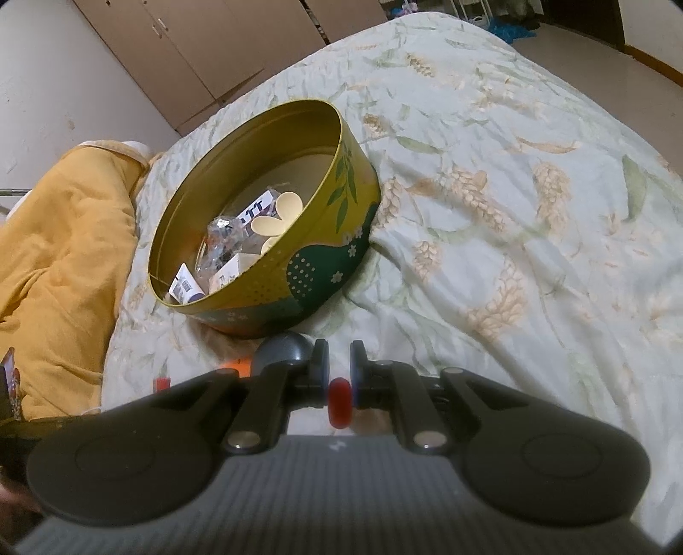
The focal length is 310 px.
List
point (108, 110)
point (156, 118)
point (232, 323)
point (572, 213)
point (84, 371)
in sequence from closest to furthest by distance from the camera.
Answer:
point (572, 213)
point (232, 323)
point (84, 371)
point (108, 110)
point (156, 118)

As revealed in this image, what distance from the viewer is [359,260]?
28.3 centimetres

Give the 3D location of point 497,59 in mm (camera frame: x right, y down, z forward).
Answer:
(229, -303, 336)

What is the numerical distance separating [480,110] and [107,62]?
7.647 feet

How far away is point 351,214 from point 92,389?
46.7cm

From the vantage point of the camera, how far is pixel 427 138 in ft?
0.996

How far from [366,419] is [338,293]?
0.124 m

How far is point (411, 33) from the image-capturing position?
19.60 inches

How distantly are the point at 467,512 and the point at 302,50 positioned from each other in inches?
83.55

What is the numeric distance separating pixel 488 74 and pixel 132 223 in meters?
0.723

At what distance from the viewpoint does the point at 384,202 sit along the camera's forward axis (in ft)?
0.955

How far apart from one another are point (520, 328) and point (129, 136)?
2137 millimetres

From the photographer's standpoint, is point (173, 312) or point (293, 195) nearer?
point (293, 195)

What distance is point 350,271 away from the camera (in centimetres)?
28.0

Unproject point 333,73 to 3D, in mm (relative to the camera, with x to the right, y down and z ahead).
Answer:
(-9, -394, 546)

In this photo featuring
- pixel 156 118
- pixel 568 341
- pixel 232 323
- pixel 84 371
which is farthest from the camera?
pixel 156 118

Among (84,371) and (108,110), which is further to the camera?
(108,110)

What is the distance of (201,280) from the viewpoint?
32.8 centimetres

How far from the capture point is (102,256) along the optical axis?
1.580 ft

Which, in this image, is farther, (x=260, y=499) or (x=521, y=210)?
(x=521, y=210)

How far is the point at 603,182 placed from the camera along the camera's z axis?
179 millimetres

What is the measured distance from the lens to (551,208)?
0.195 m

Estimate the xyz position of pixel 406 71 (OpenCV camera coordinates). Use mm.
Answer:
(105, -308, 412)
